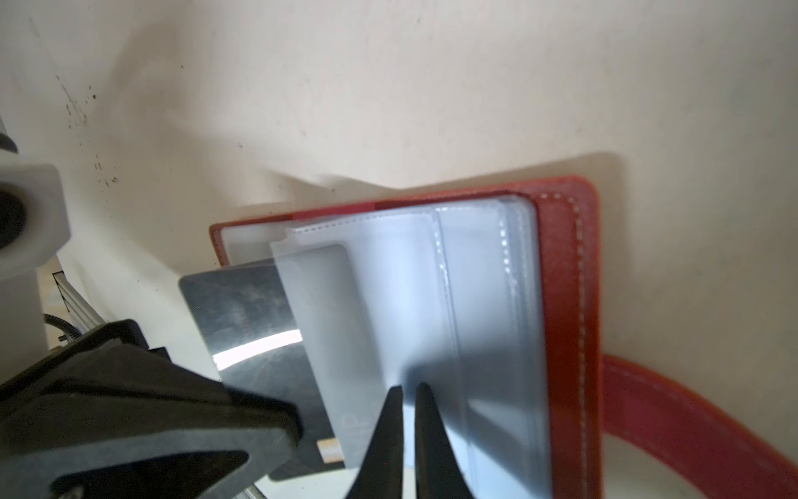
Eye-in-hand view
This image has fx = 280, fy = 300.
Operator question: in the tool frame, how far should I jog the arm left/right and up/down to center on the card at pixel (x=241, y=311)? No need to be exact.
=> The in-plane displacement from the gripper axis to the card at pixel (x=241, y=311) amounts to 0.06 m left and 0.02 m up.
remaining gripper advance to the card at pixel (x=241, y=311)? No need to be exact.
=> In the pointing direction, the distance still to close between the jaws and the card at pixel (x=241, y=311) is 0.02 m.
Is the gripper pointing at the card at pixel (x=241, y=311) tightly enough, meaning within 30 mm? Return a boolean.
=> false
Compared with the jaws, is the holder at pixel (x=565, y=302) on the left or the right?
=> With respect to the fingers, the holder at pixel (x=565, y=302) is located on the right.
